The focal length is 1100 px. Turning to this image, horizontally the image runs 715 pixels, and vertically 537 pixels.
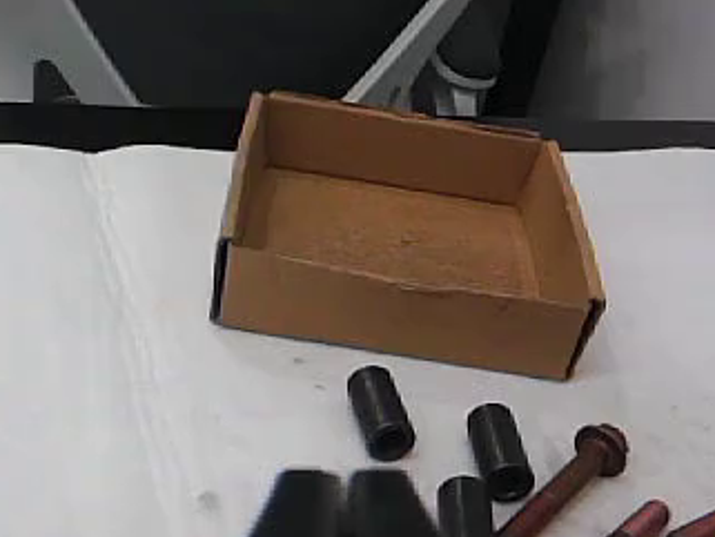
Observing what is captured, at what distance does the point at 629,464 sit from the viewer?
0.415 metres

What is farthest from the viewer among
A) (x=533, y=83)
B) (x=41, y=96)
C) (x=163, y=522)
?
(x=533, y=83)

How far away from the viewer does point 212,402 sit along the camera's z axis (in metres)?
0.399

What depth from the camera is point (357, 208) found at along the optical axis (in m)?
0.547

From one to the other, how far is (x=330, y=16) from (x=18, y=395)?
54.1 cm

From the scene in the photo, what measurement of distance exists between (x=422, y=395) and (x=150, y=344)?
107mm

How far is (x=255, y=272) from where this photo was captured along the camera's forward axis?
42.4 cm

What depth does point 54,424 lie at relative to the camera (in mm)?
375

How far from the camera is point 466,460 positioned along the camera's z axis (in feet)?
1.309

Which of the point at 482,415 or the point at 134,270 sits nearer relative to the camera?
the point at 482,415

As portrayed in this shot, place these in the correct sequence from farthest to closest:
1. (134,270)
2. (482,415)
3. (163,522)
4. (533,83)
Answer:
(533,83) > (134,270) > (482,415) > (163,522)

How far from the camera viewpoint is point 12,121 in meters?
0.566

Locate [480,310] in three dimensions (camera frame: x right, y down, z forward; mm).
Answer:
(48, 17, 433)

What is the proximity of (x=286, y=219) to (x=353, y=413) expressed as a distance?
14.2 cm

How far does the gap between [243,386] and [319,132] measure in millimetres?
192

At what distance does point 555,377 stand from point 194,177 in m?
0.207

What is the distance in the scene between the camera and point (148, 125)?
587mm

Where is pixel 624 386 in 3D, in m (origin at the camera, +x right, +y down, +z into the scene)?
(0.110, 0.049, 0.459)

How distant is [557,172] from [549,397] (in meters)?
0.134

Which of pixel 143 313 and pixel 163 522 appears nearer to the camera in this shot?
pixel 163 522

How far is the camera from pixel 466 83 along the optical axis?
3.706 ft

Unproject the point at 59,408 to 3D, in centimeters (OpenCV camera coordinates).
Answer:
(-10.4, 4.9, 38.2)
